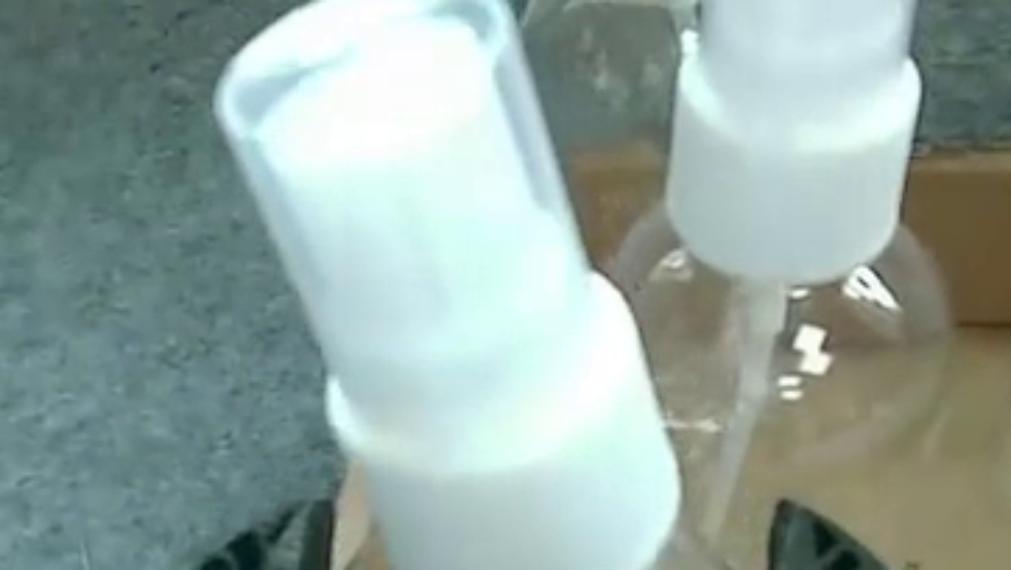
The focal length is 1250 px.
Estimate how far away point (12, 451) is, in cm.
25.4
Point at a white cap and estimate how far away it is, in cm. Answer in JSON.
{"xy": [802, 88], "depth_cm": 10.9}
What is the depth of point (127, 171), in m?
0.31
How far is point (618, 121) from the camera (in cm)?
18.8
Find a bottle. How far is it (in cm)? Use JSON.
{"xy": [783, 291], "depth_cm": 12.5}
